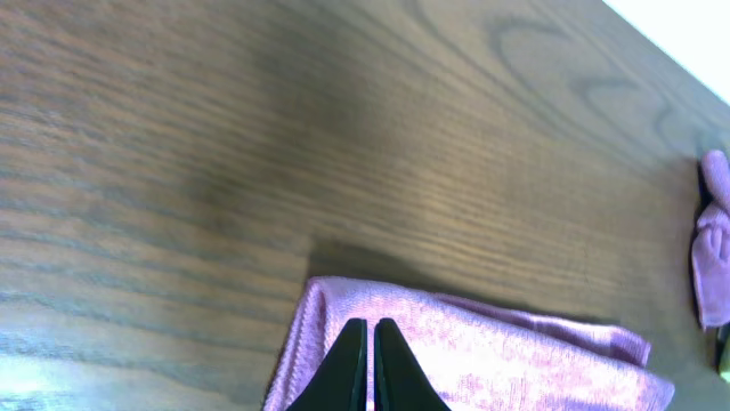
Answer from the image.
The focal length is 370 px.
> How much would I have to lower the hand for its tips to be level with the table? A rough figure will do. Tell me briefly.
The drop is 4 inches.
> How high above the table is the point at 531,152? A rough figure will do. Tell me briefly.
It's 0 inches up.
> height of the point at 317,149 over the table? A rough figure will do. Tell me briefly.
It's 0 inches up.
